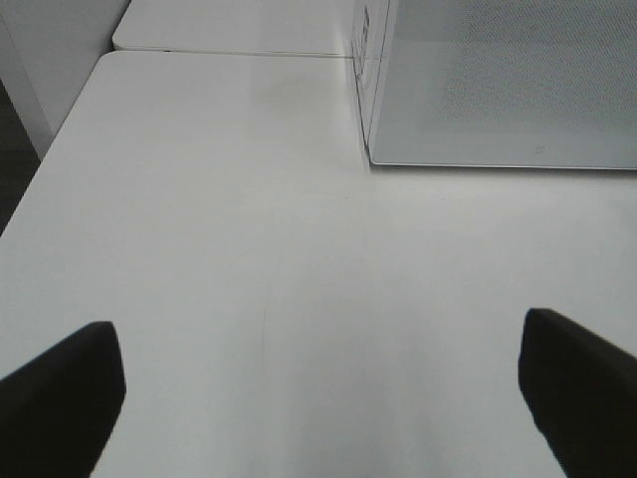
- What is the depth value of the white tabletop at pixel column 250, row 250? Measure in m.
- I'd estimate 0.467 meters.
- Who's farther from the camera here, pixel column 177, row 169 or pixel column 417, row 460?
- Pixel column 177, row 169 is farther.
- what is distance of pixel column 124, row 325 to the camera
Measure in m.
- Depth: 0.409 meters.
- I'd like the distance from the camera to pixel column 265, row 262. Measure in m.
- About 0.458 meters.
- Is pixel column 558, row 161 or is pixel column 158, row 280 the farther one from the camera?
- Pixel column 558, row 161 is deeper.
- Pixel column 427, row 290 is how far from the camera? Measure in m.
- Roughly 0.443 meters from the viewpoint.
